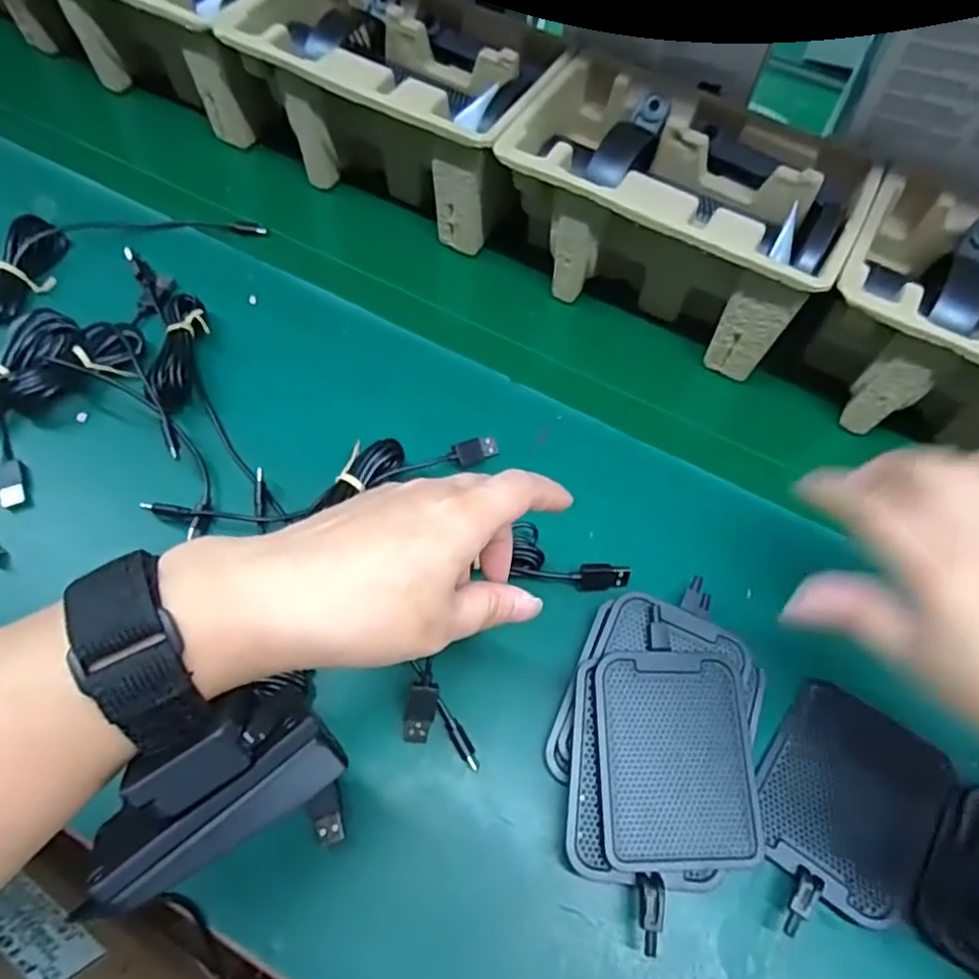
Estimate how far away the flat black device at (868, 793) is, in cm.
33.5
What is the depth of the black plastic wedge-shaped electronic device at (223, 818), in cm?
18.9
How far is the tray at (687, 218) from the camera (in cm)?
47.3
